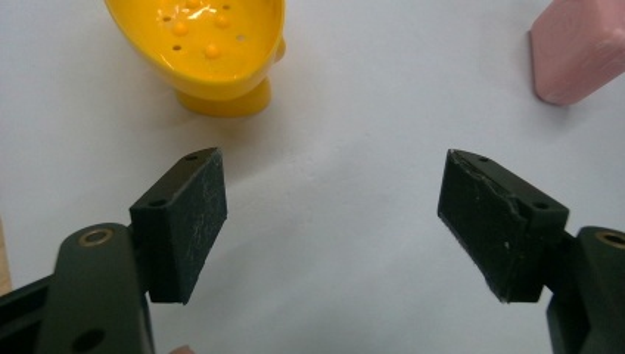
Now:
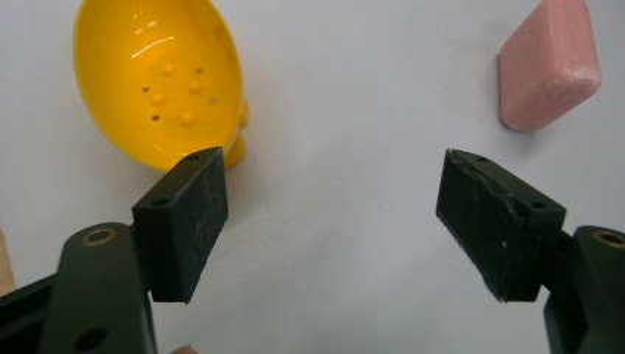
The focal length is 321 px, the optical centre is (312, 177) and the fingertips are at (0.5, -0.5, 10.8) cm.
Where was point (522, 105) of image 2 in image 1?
[562, 72]
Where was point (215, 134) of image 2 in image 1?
[243, 69]
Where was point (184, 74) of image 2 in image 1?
[210, 8]
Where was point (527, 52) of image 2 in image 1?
[567, 19]
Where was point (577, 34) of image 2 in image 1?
out of view
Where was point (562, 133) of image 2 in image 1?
[596, 110]
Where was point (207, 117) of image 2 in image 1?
[234, 52]
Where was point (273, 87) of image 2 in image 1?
[301, 39]
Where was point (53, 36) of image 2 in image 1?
out of view
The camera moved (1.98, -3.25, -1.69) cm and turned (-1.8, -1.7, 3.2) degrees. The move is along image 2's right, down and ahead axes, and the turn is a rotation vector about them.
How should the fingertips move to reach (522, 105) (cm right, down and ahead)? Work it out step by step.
Same point in image 1: (562, 72)
Lens distortion: small
Corrected for the turn = (562, 72) rotated by (1.8, 1.7, -3.2) degrees = (574, 43)
Parallax in y = 43 - 105 = -62 px
Pixels from centre = 43 - 177 = -134 px
Depth = (focal length · move down - pixels from centre · move ahead) / parallax = (321 · (-3.25) - (-134) · (-1.69)) / (-62) = (-1043.25 - 226.46) / (-62) = -1269.71 / (-62) = 20.5 cm
Right of the camera = (x - centre x) · depth / focal length = (522 - 312) · 20.5 / 321 = 13.4 cm
Down from the camera = (y - centre y) · depth / focal length = (105 - 177) · 20.5 / 321 = -4.6 cm
From the fingertips = (right, down, depth) - fingertips = (13.4, -4.6, 20.5) - (0.5, -0.5, 10.8) = (12.9, -4.1, 9.7) cm
Would the fingertips close on that exact spot? no
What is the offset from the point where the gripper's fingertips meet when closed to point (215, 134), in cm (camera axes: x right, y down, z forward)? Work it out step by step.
Same point in image 1: (243, 69)
Lens distortion: small
Corrected for the turn = (243, 69) rotated by (1.8, 1.7, -3.2) degrees = (246, 62)
Parallax in y = 62 - 134 = -72 px
Pixels from centre = 62 - 177 = -115 px
Depth = (focal length · move down - pixels from centre · move ahead) / parallax = (321 · (-3.25) - (-115) · (-1.69)) / (-72) = (-1043.25 - 194.35) / (-72) = -1237.6 / (-72) = 17.2 cm
Right of the camera = (x - centre x) · depth / focal length = (215 - 312) · 17.2 / 321 = -5.2 cm
Down from the camera = (y - centre y) · depth / focal length = (134 - 177) · 17.2 / 321 = -2.3 cm
From the fingertips = (right, down, depth) - fingertips = (-5.2, -2.3, 17.2) - (0.5, -0.5, 10.8) = (-5.7, -1.8, 6.4) cm
Would the fingertips close on that exact spot? no
